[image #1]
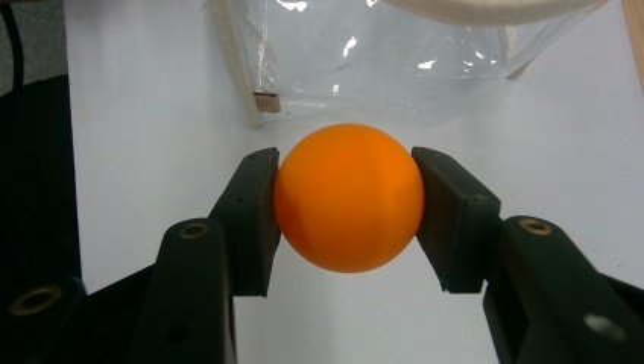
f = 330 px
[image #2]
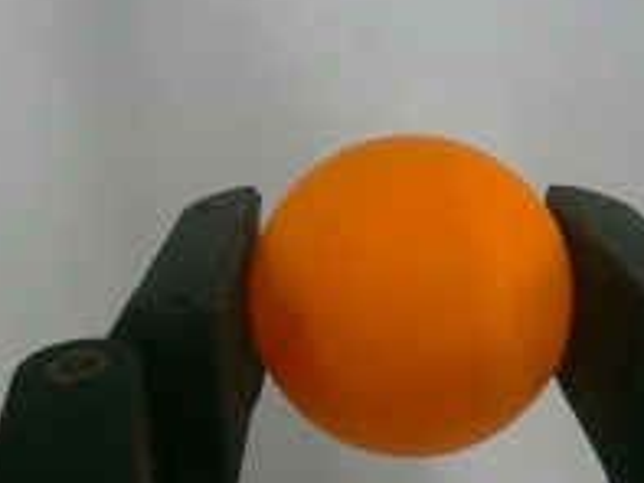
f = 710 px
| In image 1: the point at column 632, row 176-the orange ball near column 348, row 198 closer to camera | the orange ball near column 348, row 198 |
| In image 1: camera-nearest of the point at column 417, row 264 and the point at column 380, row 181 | the point at column 380, row 181 |
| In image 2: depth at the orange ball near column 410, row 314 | 8.5 cm |
